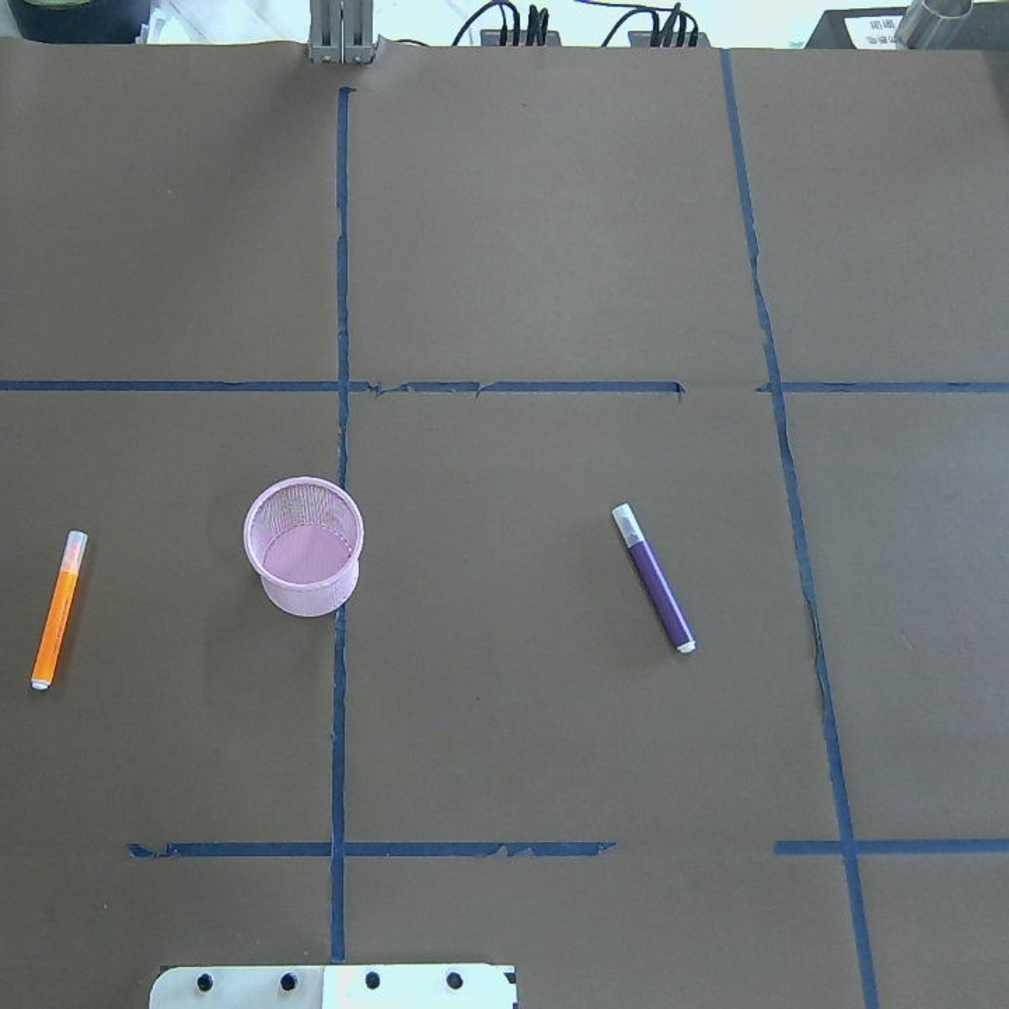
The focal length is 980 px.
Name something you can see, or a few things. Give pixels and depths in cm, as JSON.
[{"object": "purple highlighter pen", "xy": [652, 578], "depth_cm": 82.6}, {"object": "orange highlighter pen", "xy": [52, 636], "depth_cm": 80.5}, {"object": "aluminium frame post", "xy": [341, 31], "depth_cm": 99.6}, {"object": "small metal cup", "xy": [927, 24], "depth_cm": 107.5}]
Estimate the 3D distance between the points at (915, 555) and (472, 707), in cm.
41.1
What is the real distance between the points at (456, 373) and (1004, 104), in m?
0.667
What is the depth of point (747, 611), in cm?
82.5
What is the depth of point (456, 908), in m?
0.741
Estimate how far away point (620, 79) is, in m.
1.027
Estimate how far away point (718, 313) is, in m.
0.931
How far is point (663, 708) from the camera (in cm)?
79.7
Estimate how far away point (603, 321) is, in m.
0.928
